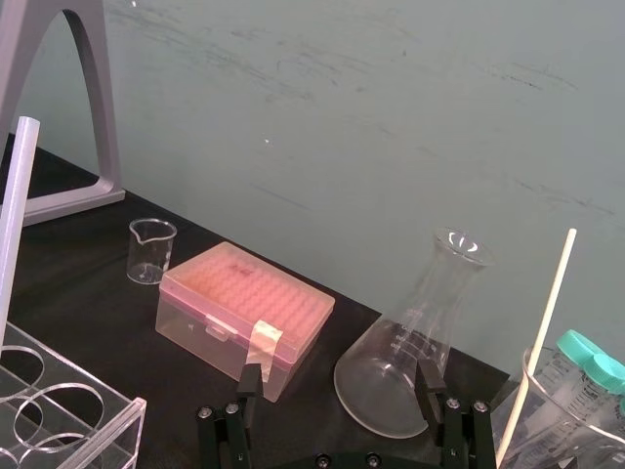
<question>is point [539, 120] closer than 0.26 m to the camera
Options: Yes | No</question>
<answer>No</answer>
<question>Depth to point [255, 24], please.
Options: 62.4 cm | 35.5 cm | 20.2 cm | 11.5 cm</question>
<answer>62.4 cm</answer>
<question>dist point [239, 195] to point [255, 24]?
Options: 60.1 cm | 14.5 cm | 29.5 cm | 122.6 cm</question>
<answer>29.5 cm</answer>
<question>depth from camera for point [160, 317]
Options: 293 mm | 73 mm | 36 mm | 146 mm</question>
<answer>293 mm</answer>
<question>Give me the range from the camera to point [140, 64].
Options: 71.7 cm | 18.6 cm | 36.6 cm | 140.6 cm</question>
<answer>71.7 cm</answer>
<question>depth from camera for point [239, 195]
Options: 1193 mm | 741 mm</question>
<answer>741 mm</answer>
